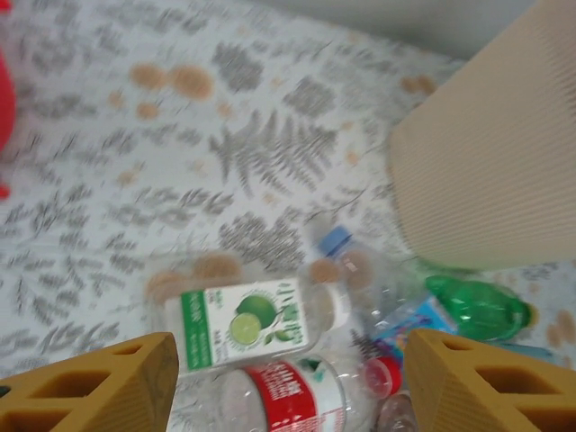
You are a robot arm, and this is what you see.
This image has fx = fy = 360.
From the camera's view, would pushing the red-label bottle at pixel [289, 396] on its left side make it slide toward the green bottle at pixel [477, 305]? Yes
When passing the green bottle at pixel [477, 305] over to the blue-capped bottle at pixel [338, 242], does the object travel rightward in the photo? No
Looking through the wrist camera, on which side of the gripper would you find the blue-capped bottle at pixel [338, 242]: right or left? Right
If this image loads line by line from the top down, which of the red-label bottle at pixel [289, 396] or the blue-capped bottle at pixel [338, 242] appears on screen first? The blue-capped bottle
